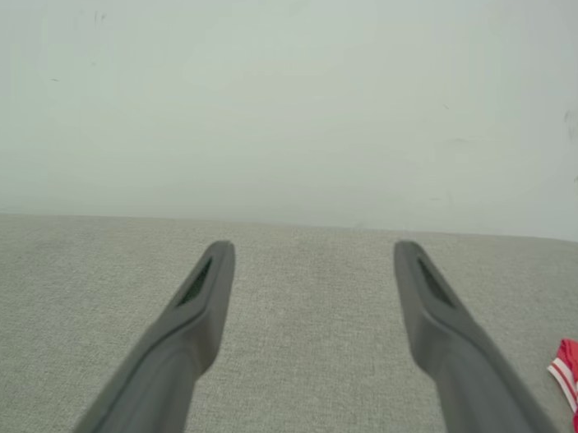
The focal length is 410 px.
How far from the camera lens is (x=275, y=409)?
27.4 cm

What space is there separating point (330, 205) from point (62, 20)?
1.684ft

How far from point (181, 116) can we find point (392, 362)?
0.53 meters

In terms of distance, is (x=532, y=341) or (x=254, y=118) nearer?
(x=532, y=341)

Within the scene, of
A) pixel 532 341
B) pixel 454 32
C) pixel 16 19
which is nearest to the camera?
pixel 532 341

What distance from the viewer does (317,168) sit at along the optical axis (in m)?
0.67

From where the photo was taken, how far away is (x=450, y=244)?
0.47 metres

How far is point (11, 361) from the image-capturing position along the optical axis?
12.68 inches

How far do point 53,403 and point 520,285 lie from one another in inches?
16.68

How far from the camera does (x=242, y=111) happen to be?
2.130 ft

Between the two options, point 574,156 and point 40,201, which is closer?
point 574,156

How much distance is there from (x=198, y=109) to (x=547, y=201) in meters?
0.58

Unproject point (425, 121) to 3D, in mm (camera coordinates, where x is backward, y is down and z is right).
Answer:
(-610, -147, 209)

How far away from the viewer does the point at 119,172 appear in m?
0.74

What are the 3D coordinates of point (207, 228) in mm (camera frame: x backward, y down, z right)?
(-528, 16, -105)

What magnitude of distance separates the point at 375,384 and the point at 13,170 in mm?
788

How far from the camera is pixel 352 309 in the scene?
0.36m

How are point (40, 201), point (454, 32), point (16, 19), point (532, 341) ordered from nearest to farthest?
point (532, 341) < point (454, 32) < point (16, 19) < point (40, 201)

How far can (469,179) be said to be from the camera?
2.090ft

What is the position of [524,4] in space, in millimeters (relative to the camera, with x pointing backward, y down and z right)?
(-522, -285, 316)

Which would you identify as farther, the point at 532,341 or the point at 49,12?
the point at 49,12

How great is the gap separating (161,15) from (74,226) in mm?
332

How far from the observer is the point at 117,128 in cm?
69.9
